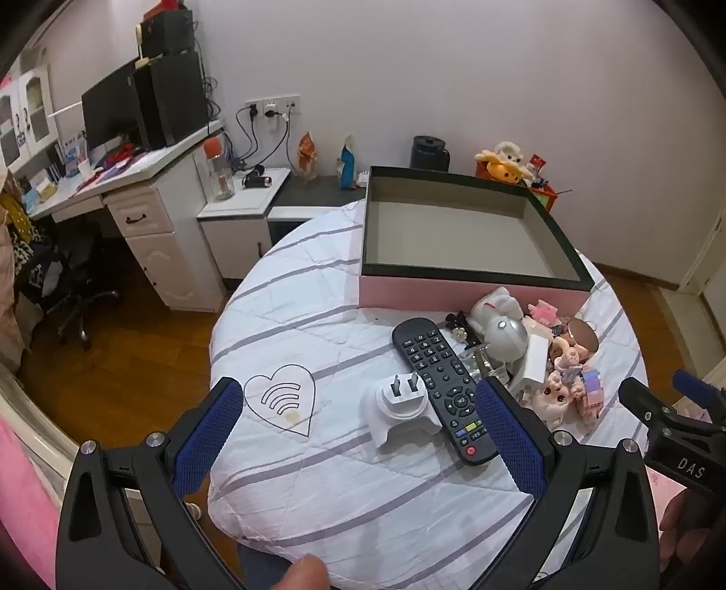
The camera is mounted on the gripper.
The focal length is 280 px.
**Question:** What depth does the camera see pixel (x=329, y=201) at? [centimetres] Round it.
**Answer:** The camera is 102cm from pixel (x=329, y=201).

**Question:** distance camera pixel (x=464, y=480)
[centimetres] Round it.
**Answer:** Around 18cm.

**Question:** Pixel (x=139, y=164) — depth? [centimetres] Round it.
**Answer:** Its depth is about 66cm.

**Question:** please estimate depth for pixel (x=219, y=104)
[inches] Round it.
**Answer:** It's roughly 36in from the lens.

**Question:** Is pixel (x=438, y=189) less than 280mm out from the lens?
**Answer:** No

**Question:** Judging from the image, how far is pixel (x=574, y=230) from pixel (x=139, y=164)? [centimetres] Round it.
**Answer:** Estimated: 209cm.

